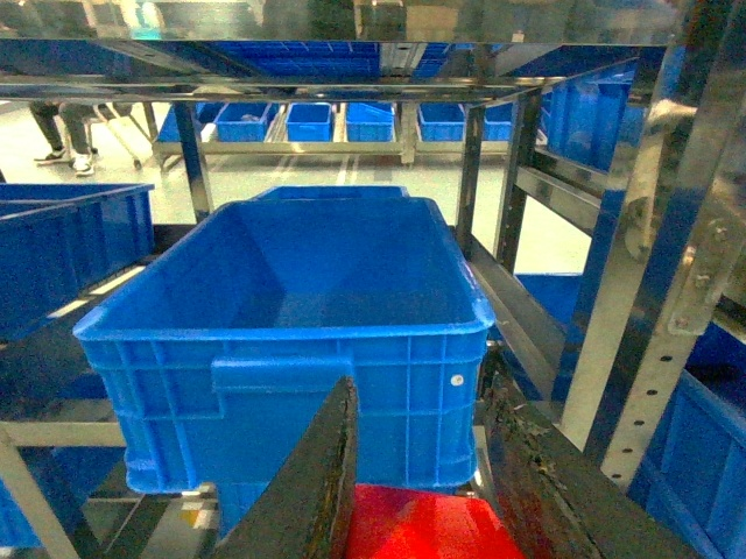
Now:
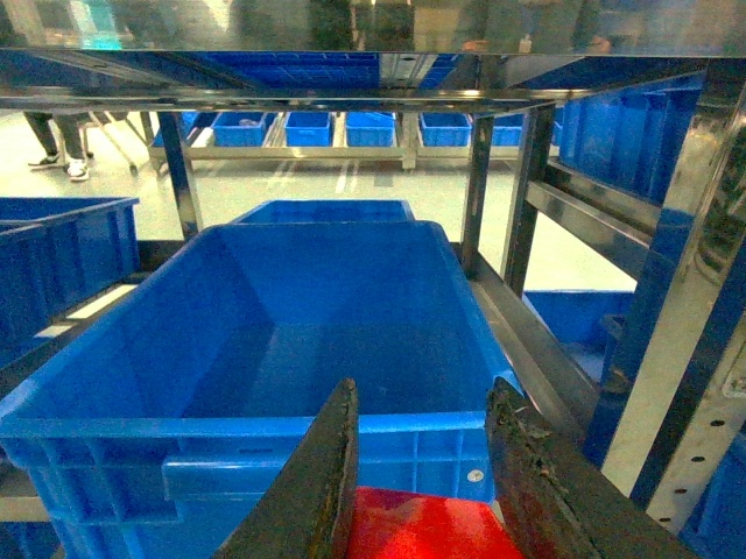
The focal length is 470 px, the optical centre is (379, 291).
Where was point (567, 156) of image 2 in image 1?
[554, 145]
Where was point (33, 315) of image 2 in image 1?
[64, 287]
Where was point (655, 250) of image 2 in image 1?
[606, 206]
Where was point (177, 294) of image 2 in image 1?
[203, 256]
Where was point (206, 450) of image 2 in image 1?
[245, 353]
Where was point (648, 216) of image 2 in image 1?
hidden
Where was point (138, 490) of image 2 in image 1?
[189, 390]
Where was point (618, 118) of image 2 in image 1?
[597, 107]
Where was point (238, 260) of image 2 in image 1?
[252, 233]
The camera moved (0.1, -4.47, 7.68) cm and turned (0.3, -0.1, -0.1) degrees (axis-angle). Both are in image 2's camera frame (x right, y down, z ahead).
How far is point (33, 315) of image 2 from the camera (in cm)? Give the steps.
In image 1: (64, 287)
Lens distortion: small
With the camera's turn undone = (64, 287) rotated by (-0.3, 0.1, 0.1) degrees = (65, 289)
Shift in x = 65 - 33 = 32 px
Pixels from centre = 65 - 379 = -314 px
Depth = (focal length × move right - pixels from centre × move ahead) / shift = (470 × 0.1 - (-314) × 7.68) / 32 = (47 - (-2411.52)) / 32 = 2458.52 / 32 = 76.8 cm
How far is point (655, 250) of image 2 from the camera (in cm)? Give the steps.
In image 1: (606, 206)
Lens distortion: small
With the camera's turn undone = (606, 206) rotated by (-0.3, 0.1, 0.1) degrees = (607, 209)
Shift in x = 607 - 655 = -48 px
Pixels from centre = 607 - 379 = 228 px
Depth = (focal length × move right - pixels from centre × move ahead) / shift = (470 × 0.1 - 228 × 7.68) / (-48) = (47 - 1751.04) / (-48) = -1704.04 / (-48) = 35.5 cm
